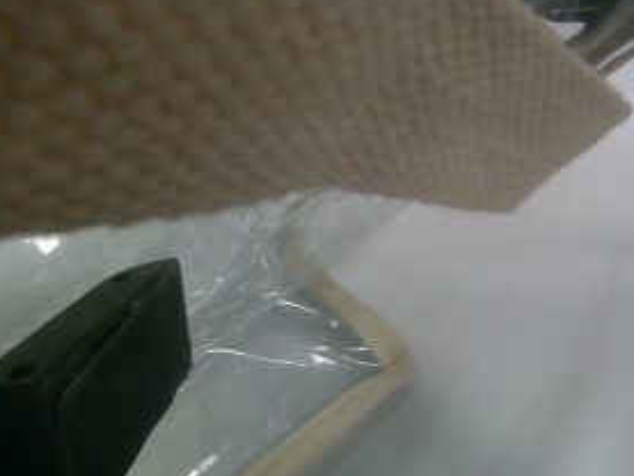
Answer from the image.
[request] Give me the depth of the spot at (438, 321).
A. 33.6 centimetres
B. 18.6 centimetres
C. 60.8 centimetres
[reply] B
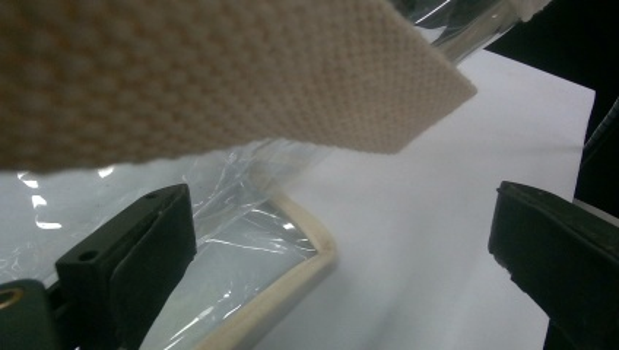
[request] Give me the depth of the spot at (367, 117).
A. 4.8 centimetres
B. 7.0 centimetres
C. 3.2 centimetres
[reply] B
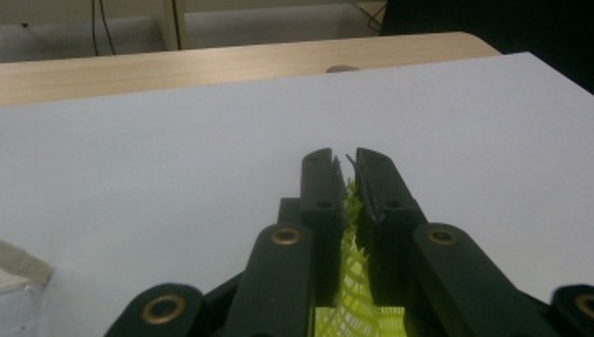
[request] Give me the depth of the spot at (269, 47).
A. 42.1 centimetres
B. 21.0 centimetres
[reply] A
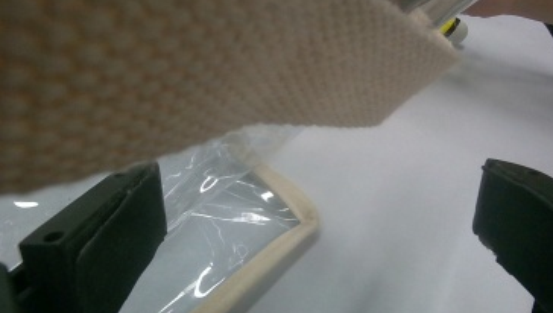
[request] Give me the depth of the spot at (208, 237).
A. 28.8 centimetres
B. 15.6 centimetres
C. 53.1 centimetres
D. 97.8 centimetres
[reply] B
